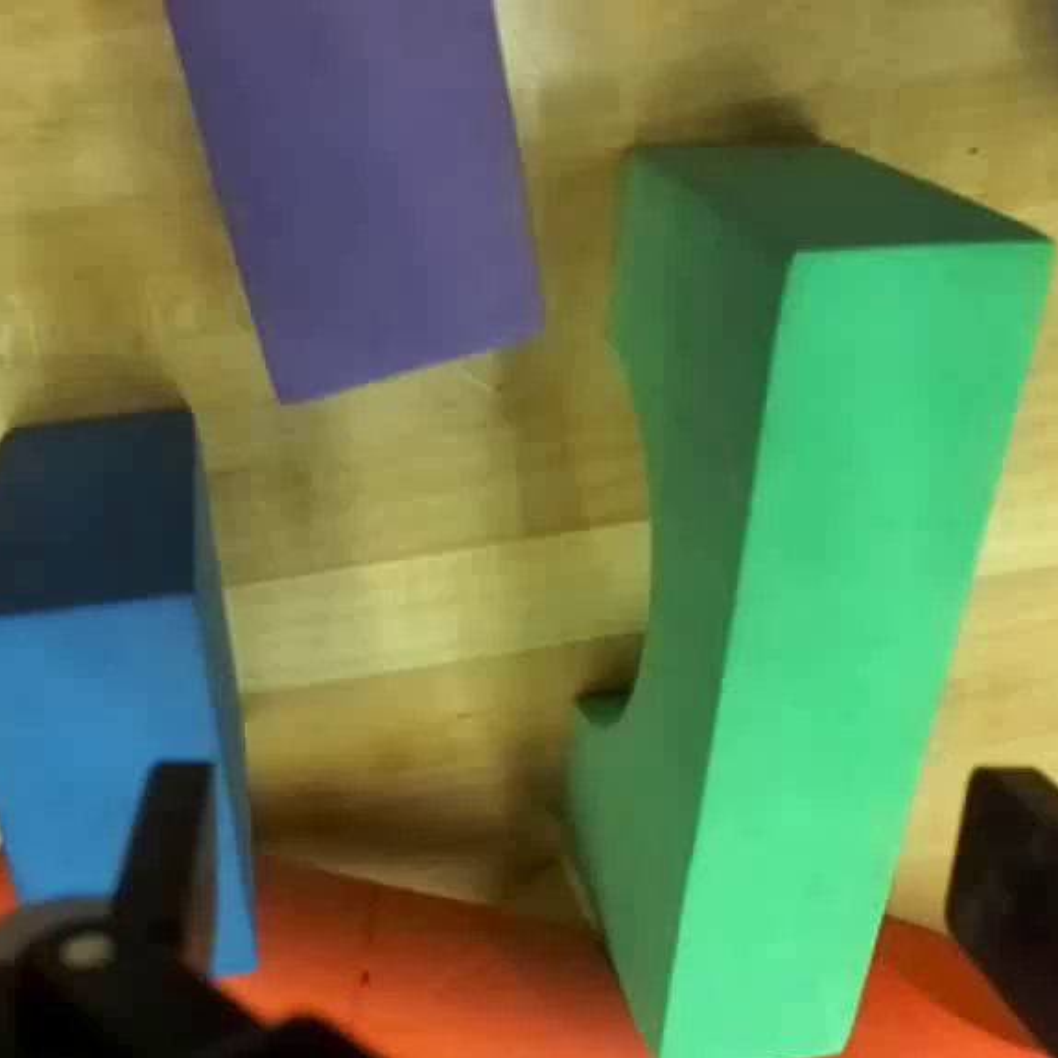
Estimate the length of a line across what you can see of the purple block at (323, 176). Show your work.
Real span ~ 3.6 cm
Endpoints: (222, 203), (512, 128)
Span in pixels = sqrt((512 - 222)**2 + (203 - 128)**2) = 300 px
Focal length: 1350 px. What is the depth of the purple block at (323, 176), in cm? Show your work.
Distance from the camera = focal length * real span / span in pixels = 1350 * 3.6 / 300 = 16.2 cm
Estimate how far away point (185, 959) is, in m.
0.122
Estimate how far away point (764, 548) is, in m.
0.195
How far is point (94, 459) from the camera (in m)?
0.235
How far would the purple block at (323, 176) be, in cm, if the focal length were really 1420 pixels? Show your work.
Distance from the camera = focal length * real span / span in pixels = 1420 * 3.6 / 300 = 17.0 cm
